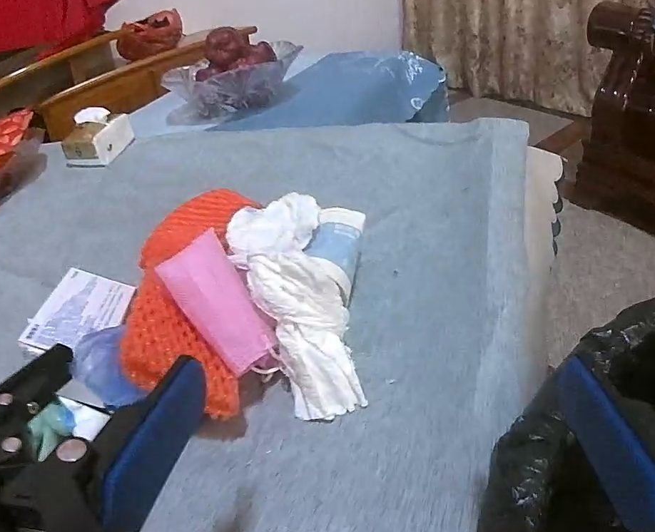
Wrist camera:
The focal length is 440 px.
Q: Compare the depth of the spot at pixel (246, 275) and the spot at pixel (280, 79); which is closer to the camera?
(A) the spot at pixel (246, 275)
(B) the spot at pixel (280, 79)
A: A
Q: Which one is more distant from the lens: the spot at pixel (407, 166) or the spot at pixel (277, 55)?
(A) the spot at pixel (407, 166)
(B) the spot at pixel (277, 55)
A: B
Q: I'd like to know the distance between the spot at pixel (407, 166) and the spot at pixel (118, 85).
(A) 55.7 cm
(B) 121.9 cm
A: B
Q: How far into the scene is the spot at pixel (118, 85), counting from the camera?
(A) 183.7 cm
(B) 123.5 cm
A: B
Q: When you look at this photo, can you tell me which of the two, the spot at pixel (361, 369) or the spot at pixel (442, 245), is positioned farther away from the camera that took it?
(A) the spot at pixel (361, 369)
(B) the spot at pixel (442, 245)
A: B
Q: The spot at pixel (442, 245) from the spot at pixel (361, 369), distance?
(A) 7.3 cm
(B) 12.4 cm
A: B
